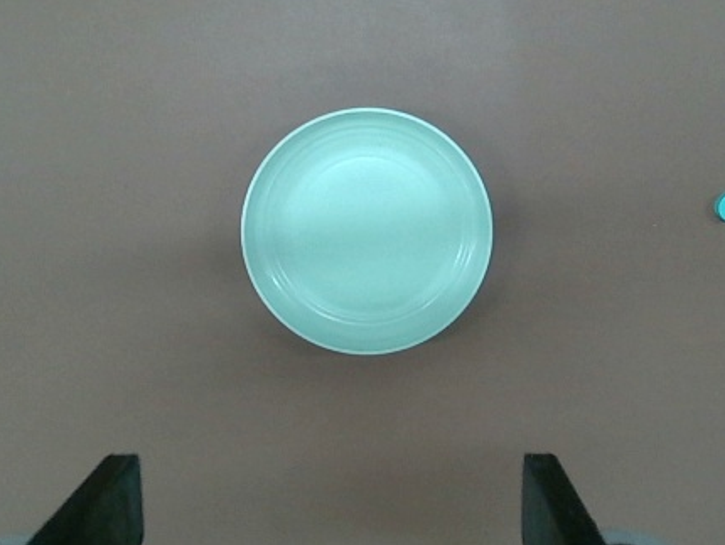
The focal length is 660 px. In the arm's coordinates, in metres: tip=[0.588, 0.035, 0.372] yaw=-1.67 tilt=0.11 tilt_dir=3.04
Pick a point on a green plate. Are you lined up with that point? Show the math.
Green plate: pixel (366, 218)
Going straight down, the gripper lands at: (362, 207)
Gap right in the picture ~ 0.004 m
Gap up in the picture ~ -0.009 m
Picture right, in the arm's axes = (cos(yaw), sin(yaw)) = (cos(-1.67), sin(-1.67)) = (-0.099, -0.995)
Picture up, in the arm's axes = (-sin(yaw), cos(yaw)) = (0.995, -0.099)
Move = gap right * picture right + gap up * picture up = 0.004 * (-0.099, -0.995) + (-0.009) * (0.995, -0.099) = (-0.009, -0.003) m
Target = tip + move = (0.588, 0.035) + (-0.009, -0.003) = (0.579, 0.032) m
Length of the move = sqrt((-0.009)**2 + (-0.003)**2) = 0.009 m
Lined up (within 0.02 m)? 0.009 < 0.02, so yes
